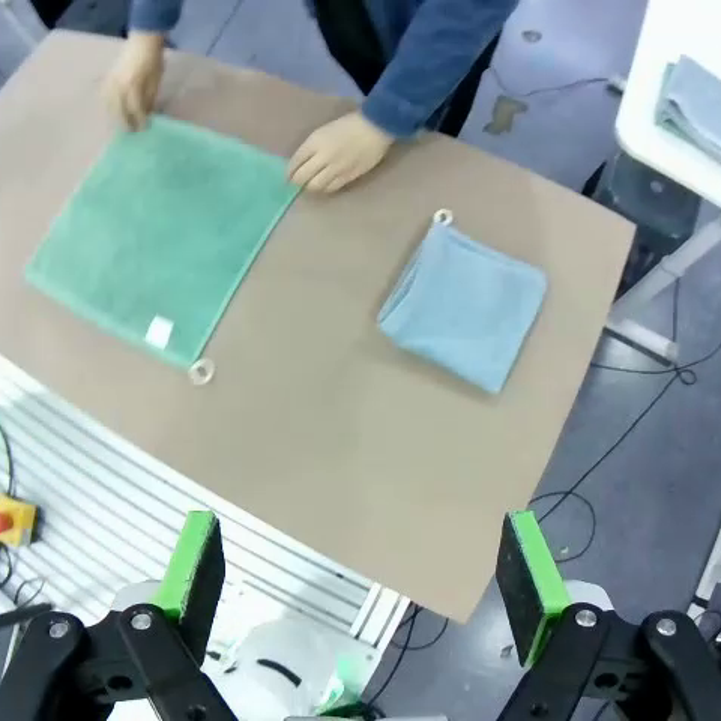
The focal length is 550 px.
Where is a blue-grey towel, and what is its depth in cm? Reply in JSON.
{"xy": [466, 305], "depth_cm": 65.9}
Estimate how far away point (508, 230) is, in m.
0.716
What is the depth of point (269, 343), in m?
0.694
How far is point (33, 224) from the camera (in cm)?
75.7
